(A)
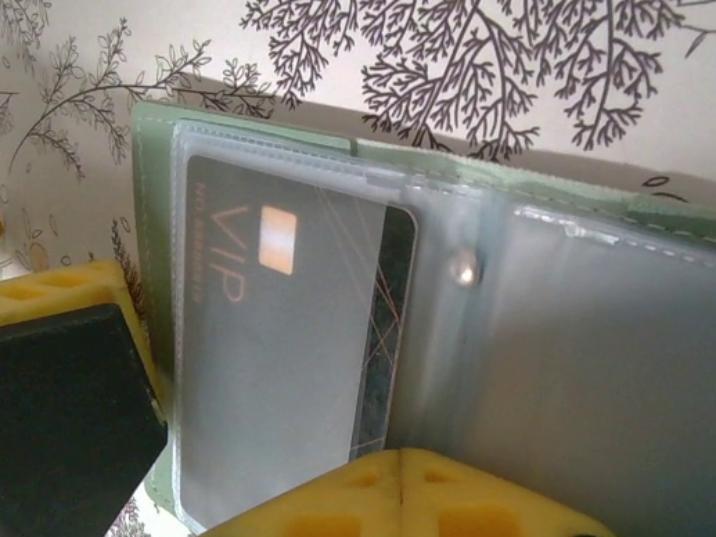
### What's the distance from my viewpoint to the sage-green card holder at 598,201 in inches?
2.8 in

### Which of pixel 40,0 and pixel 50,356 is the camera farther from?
pixel 40,0

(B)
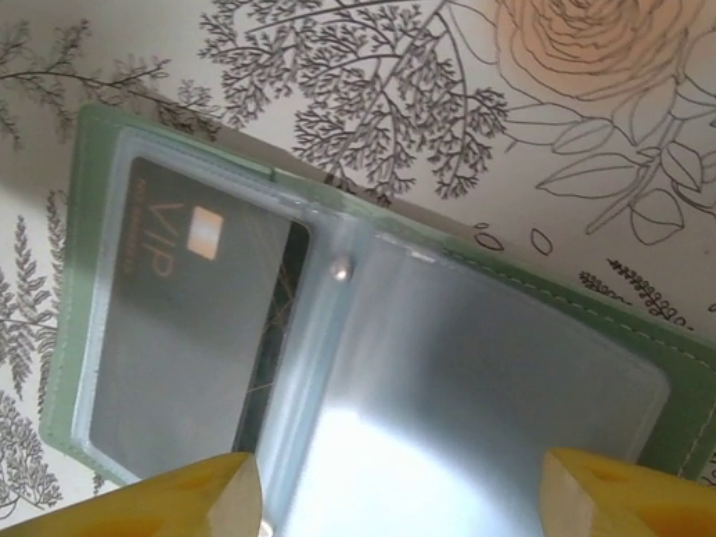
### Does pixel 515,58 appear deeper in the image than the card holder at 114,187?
no

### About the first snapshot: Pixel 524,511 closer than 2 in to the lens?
no

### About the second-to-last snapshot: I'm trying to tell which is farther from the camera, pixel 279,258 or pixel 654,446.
pixel 279,258

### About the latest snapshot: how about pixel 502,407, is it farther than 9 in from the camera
no

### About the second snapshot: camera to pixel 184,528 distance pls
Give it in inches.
2.7 in

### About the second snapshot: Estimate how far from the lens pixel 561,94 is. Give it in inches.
3.9 in

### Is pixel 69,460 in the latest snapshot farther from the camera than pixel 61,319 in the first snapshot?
yes

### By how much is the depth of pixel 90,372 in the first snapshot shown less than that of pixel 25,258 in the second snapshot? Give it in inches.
2.9 in

